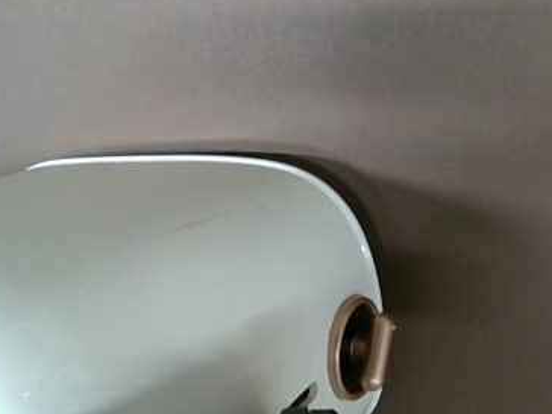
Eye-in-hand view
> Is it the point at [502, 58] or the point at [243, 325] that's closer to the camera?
the point at [243, 325]
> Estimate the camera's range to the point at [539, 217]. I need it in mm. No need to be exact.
206 millimeters
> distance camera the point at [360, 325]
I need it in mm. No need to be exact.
219 millimeters
